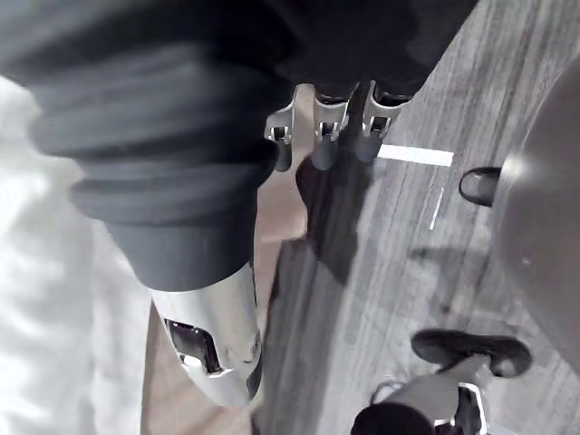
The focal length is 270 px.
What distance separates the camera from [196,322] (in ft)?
0.238

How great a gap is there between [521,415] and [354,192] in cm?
58.2

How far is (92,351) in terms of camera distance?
9.08 inches

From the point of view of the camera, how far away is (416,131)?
617 mm

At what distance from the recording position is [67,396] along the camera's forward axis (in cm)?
22.9

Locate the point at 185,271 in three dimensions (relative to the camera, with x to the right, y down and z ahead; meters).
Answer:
(-0.023, 0.010, 0.065)

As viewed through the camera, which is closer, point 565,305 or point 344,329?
point 565,305

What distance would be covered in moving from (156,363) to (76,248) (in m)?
0.143

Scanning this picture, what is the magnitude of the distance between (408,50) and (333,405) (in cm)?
85.7

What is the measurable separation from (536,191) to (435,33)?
15.3 centimetres

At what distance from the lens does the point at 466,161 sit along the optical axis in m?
0.572

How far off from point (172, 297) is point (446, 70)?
2.404 ft

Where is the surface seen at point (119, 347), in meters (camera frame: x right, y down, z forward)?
(-0.145, 0.106, 0.241)

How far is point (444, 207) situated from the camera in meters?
0.595

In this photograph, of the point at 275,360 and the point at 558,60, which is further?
the point at 275,360

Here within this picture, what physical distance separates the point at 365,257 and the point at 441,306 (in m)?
0.193

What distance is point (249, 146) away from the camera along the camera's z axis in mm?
60

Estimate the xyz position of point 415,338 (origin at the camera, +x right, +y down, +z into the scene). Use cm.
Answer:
(30.6, 25.5, 62.8)

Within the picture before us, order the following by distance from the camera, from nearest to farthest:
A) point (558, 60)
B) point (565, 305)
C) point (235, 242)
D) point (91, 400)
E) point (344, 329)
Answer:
1. point (235, 242)
2. point (565, 305)
3. point (91, 400)
4. point (558, 60)
5. point (344, 329)

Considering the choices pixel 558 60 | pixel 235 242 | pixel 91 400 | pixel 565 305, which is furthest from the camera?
pixel 558 60

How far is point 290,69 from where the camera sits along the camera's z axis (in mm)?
66

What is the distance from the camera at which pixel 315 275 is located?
0.747 metres

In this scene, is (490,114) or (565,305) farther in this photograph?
(490,114)
